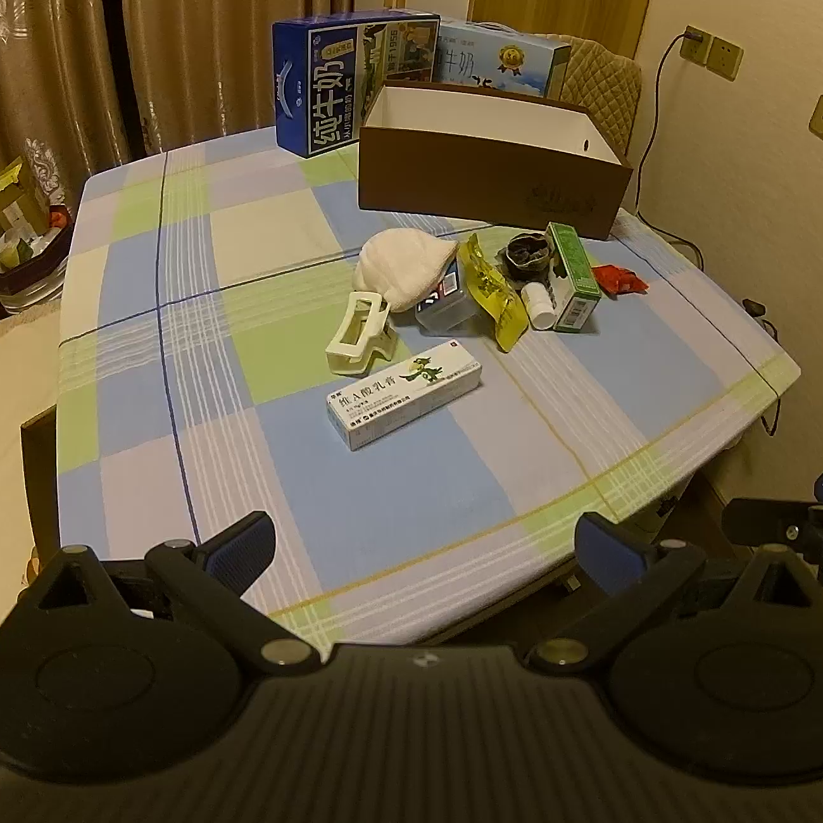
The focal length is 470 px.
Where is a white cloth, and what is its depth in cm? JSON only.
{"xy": [403, 264], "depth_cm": 42.4}
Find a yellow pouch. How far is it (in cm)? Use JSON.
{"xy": [487, 287], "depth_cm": 42.7}
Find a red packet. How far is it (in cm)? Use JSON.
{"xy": [618, 281], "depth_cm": 50.1}
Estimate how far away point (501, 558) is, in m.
0.316
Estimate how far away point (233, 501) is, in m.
0.322
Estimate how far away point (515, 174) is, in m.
0.523
